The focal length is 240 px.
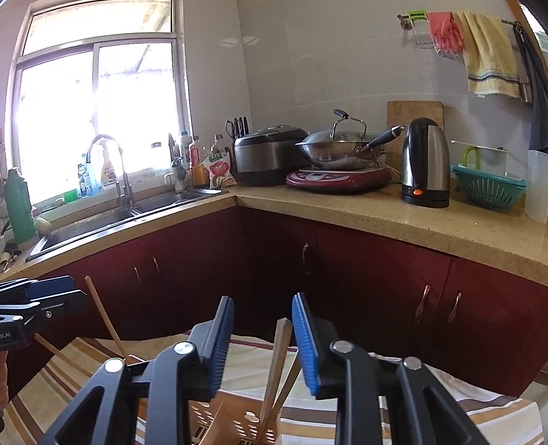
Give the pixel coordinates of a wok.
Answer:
(338, 146)

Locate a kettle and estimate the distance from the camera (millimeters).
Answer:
(425, 166), 500 millimeters

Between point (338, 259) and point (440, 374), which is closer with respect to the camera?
point (440, 374)

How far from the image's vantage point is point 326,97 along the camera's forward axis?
109.9 centimetres

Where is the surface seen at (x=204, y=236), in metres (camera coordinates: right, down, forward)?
(-0.245, 0.047, 0.805)

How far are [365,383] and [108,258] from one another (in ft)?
2.414

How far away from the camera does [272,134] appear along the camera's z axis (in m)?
0.904

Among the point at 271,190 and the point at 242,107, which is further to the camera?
the point at 242,107

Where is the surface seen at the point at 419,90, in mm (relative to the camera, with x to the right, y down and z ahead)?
(613, -568, 739)

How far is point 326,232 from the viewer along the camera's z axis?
0.610 metres

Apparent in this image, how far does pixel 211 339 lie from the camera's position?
0.080 metres

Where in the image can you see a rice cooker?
(269, 154)

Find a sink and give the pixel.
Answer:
(122,216)

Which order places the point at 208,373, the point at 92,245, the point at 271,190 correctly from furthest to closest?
the point at 271,190, the point at 92,245, the point at 208,373

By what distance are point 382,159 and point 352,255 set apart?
55.0cm

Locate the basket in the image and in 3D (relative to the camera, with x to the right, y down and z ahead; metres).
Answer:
(230,440), at (-0.046, 0.249, 0.182)

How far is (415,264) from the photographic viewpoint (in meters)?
0.432

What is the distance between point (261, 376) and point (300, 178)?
620mm

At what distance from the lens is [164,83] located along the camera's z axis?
1.216 metres

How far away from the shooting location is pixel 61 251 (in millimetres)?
466

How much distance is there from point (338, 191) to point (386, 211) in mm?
208

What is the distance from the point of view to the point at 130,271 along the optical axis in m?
0.629

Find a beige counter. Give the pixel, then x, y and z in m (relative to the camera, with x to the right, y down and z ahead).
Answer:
(423, 227), at (0.298, 0.004, 0.403)
